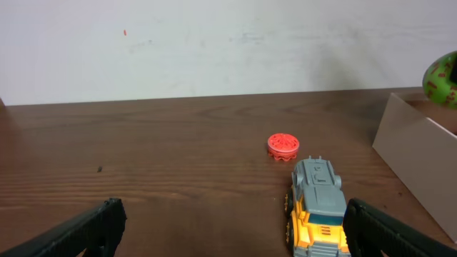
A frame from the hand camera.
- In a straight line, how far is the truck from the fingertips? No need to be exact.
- 0.16 m
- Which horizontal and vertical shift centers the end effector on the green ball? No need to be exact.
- right 0.23 m; up 0.00 m
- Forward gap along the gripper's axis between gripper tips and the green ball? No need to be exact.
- 0.17 m
